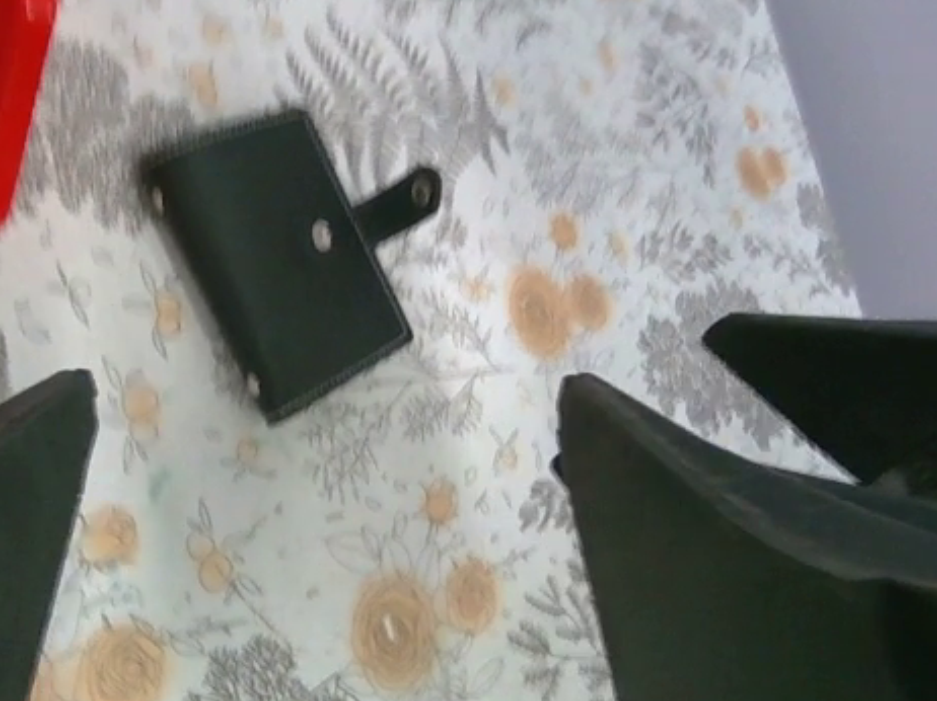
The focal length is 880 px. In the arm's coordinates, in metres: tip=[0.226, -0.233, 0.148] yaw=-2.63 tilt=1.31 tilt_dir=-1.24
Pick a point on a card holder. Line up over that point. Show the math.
Card holder: at (274, 234)
Where the gripper would land: (49, 493)
Error right in the picture ≈ 0.065 m
Error up in the picture ≈ 0.097 m
Picture right, in the arm's axes = (cos(yaw), sin(yaw)) = (cos(-2.63), sin(-2.63)) = (-0.872, -0.490)
Picture up, in the arm's axes = (-sin(yaw), cos(yaw)) = (0.490, -0.872)
Move = error right × picture right + error up × picture up = 0.065 × (-0.872, -0.490) + 0.097 × (0.490, -0.872) = (-0.009, -0.116) m
Target = tip + move = (0.226, -0.233) + (-0.009, -0.116) = (0.217, -0.349) m
Distance to move = √((-0.009)² + (-0.116)²) = 0.116 m
Lined up already (within 0.02 m)? 0.116 ≥ 0.02, so no
